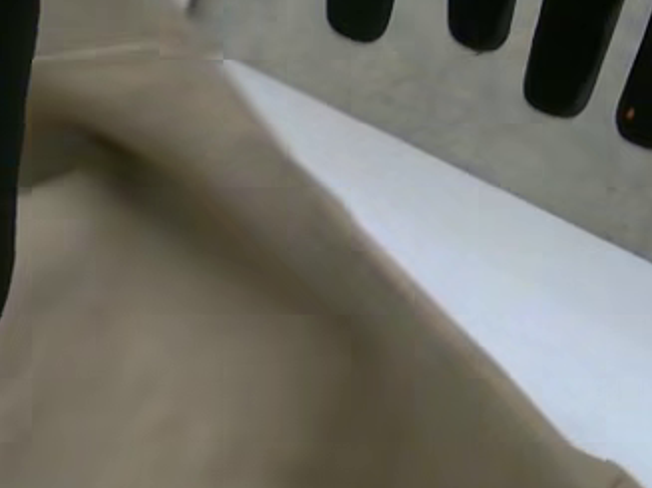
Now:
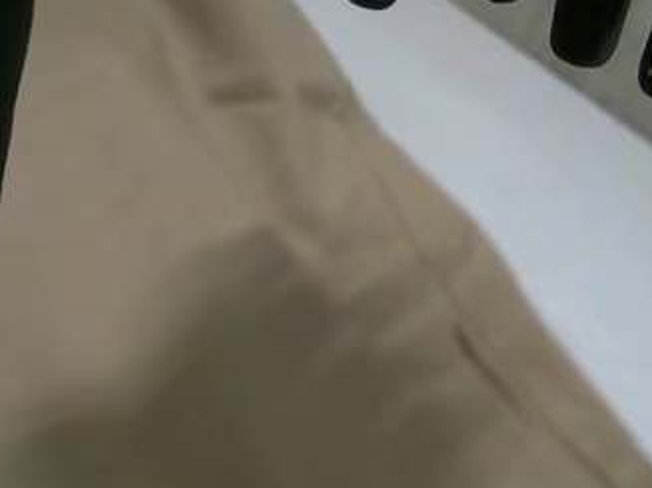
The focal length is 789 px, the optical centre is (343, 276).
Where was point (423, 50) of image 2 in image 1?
[536, 274]
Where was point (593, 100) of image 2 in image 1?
out of view
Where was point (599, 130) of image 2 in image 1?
out of view
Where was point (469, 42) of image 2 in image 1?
[582, 256]
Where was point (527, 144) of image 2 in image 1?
out of view
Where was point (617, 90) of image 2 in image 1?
out of view
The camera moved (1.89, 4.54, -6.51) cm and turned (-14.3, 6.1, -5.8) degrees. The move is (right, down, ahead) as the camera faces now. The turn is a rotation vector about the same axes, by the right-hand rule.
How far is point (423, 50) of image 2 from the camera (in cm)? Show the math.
Match in image 1: (536, 274)
Lens distortion: small
Without the rotation = (536, 274) rotated by (14.3, -6.1, 5.8) degrees = (462, 91)
Shift in y = 91 − 50 = 41 px
Pixels from centre = 91 − 276 = -185 px
Depth = (focal length × move down − pixels from centre × move ahead) / shift = (789 × 4.54 − (-185) × (-6.51)) / 41 = (3582.06 − 1204.35) / 41 = 2377.71 / 41 = 58.0 cm
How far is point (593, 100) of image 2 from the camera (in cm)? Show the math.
Match in image 1: out of view, so can't triangulate
Depth by eye ≈ 64.2 cm
